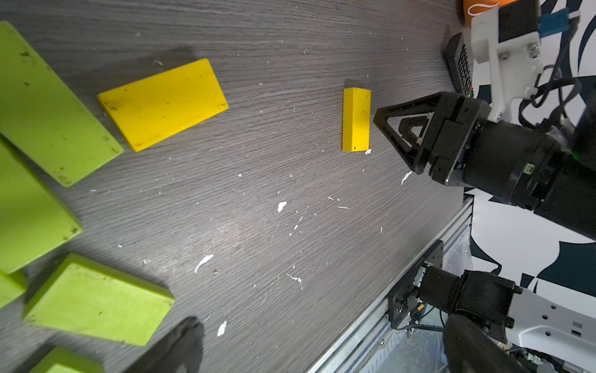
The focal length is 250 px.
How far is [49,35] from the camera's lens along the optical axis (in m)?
0.130

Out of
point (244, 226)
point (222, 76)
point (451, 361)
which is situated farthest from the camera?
point (244, 226)

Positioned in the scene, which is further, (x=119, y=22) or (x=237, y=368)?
(x=237, y=368)

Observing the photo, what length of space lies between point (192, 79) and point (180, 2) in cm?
4.5

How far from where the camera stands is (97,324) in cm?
14.7

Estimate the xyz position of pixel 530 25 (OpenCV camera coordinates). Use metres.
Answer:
(0.177, -0.115, 0.179)

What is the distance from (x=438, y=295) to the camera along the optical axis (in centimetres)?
40.7

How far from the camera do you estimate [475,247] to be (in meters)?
0.657

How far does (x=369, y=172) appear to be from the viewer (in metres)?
0.314

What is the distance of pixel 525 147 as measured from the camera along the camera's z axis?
168mm

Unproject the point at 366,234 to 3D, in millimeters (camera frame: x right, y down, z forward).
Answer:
(93, 60, 332)

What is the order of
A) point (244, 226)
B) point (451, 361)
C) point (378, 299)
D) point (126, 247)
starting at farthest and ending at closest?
point (378, 299)
point (244, 226)
point (126, 247)
point (451, 361)

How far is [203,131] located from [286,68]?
87 millimetres

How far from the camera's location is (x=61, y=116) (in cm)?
12.6

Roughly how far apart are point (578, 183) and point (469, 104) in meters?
0.082

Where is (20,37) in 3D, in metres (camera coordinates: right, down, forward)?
(-0.114, -0.057, 0.115)

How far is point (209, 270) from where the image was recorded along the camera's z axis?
0.651 feet

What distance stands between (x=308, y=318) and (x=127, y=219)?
0.205 meters

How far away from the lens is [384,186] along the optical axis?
342 millimetres

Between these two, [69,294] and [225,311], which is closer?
[69,294]

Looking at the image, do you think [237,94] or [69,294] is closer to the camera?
[69,294]

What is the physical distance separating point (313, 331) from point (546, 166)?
262 millimetres
